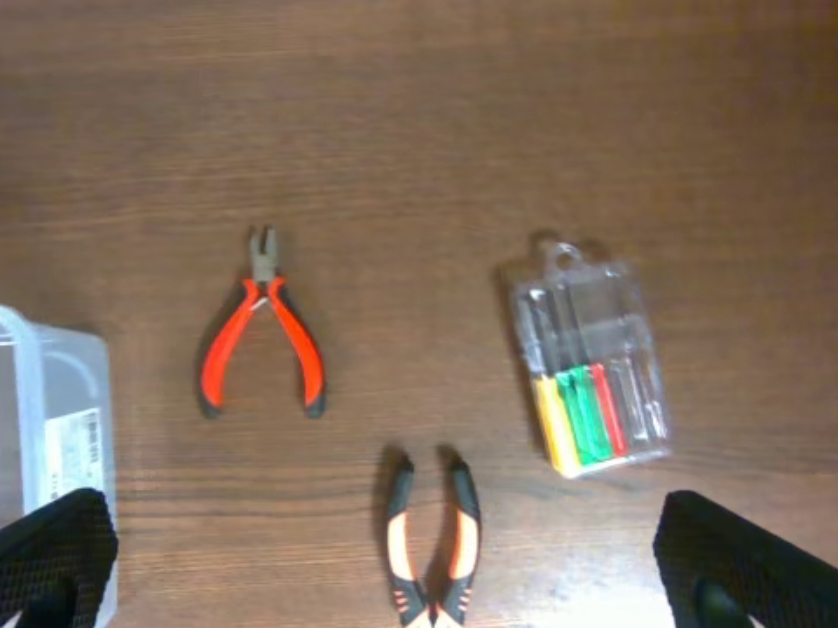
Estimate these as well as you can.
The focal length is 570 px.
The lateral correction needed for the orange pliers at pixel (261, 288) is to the left.
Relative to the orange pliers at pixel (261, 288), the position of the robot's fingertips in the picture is lower.
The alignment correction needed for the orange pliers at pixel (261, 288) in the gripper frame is 73 millimetres left and 54 millimetres down.
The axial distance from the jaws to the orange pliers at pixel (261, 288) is 235 millimetres.
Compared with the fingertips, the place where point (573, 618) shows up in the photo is lower.
